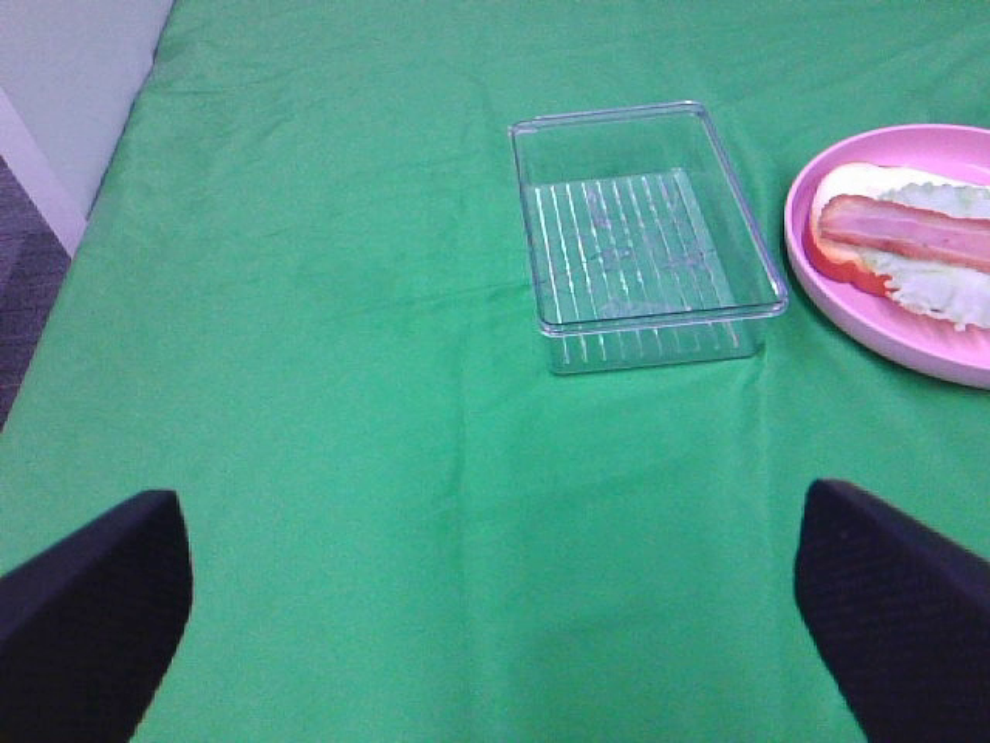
gripper lateral delta to the plate @ 930,349 - right: 0.235 m
forward reach from the gripper tips to the plate @ 930,349 - 0.272 m
